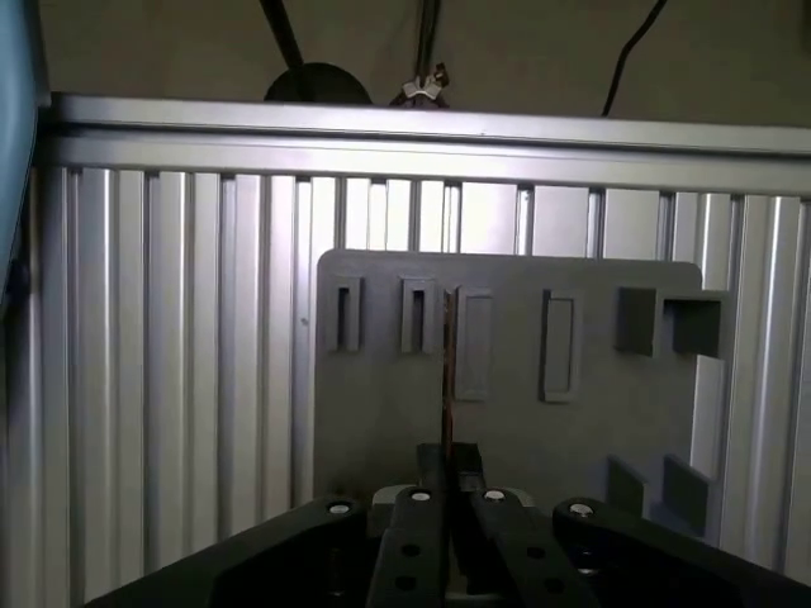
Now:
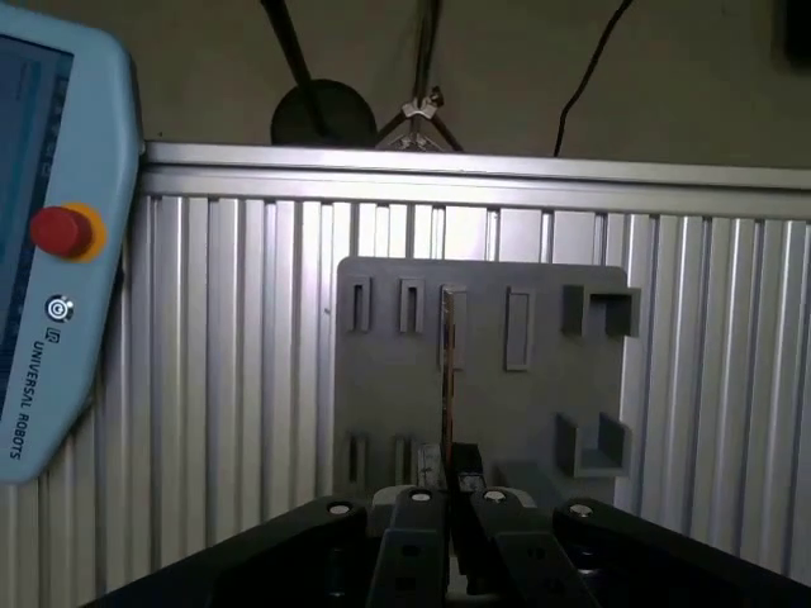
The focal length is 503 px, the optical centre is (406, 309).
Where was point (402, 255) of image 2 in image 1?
[404, 247]
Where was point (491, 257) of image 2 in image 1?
[521, 251]
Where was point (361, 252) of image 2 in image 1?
[350, 244]
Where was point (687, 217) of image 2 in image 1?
[780, 197]
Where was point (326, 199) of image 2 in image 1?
[302, 173]
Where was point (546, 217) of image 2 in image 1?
[594, 198]
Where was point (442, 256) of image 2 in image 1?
[458, 249]
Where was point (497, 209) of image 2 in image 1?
[530, 187]
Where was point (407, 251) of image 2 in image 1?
[410, 242]
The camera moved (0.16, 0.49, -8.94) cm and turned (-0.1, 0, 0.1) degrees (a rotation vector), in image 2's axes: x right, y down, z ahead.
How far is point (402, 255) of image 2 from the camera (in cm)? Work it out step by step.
Same point in image 1: (404, 247)
Lens distortion: small
Corrected for the turn = (404, 247) rotated by (0.1, 0, -0.1) degrees = (404, 246)
Disparity in y = 246 - 255 = -9 px, too small to triangulate
Depth ≈ 35.7 cm
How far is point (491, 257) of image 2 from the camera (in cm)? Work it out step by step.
Same point in image 1: (521, 251)
Lens distortion: small
Corrected for the turn = (521, 251) rotated by (0.1, 0, -0.1) degrees = (521, 250)
Disparity in x = 521 - 491 = 30 px
Pixels from centre = 521 - 406 = 115 px
Depth = (focal length × move right - pixels from centre × move ahead) / disparity = (503 × 0.16 - 115 × (-8.94)) / 30 = (80.48 - (-1028.1)) / 30 = 1108.58 / 30 = 37.0 cm
